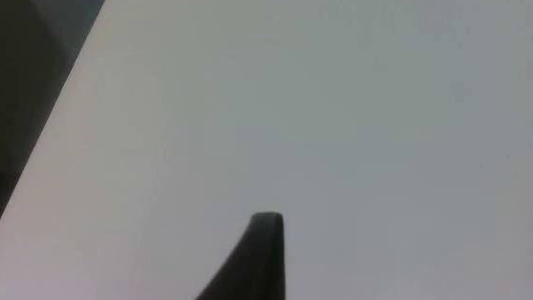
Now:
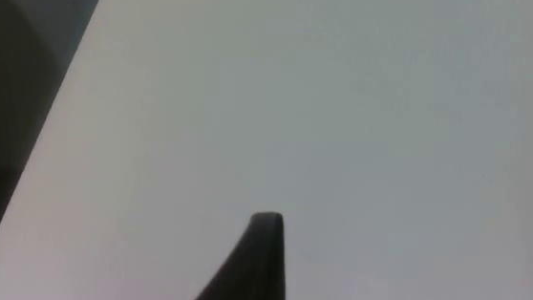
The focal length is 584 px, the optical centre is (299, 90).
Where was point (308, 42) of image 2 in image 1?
[321, 23]
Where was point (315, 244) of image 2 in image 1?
[329, 218]
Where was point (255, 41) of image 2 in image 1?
[268, 22]
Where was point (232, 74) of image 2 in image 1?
[245, 53]
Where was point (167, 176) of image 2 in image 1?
[178, 152]
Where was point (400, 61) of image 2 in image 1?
[416, 40]
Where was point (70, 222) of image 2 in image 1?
[79, 196]
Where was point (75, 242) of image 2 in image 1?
[85, 216]
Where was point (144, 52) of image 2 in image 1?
[156, 33]
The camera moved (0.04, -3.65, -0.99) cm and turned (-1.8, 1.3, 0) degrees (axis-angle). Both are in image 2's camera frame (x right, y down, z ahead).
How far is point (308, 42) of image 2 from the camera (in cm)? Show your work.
In image 1: (321, 23)
Lens distortion: small
Corrected for the turn = (321, 23) rotated by (1.8, -1.3, 0) degrees = (308, 4)
Shift in y = 4 − 42 = -38 px
Pixels from centre = 4 − 90 = -86 px
Depth = (focal length × move down − pixels from centre × move ahead) ÷ shift = (584 × (-3.65) − (-86) × (-0.99)) ÷ (-38) = (-2131.6 − 85.14) ÷ (-38) = -2216.74 ÷ (-38) = 58.3 cm
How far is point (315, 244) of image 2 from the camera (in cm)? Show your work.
In image 1: (329, 218)
Lens distortion: small
Corrected for the turn = (329, 218) rotated by (1.8, -1.3, 0) degrees = (316, 199)
Shift in y = 199 − 244 = -45 px
Pixels from centre = 199 − 90 = 109 px
Depth = (focal length × move down − pixels from centre × move ahead) ÷ shift = (584 × (-3.65) − 109 × (-0.99)) ÷ (-45) = (-2131.6 − (-107.91)) ÷ (-45) = -2023.69 ÷ (-45) = 45.0 cm
